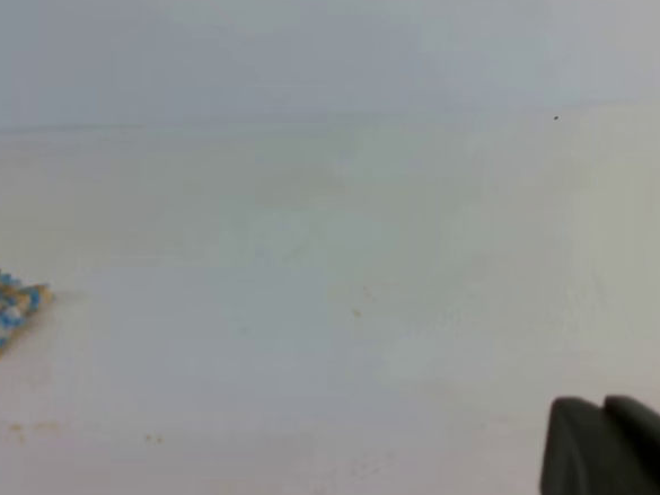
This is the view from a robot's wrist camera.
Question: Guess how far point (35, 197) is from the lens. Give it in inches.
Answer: Roughly 20.0 in from the viewpoint.

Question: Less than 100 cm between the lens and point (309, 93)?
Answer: yes

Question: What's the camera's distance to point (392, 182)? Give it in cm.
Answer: It's roughly 51.8 cm from the lens.

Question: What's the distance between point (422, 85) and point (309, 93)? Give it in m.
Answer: I'd say 0.097 m.

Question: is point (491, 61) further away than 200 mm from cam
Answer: yes

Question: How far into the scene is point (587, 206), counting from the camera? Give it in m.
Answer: Around 0.488 m.

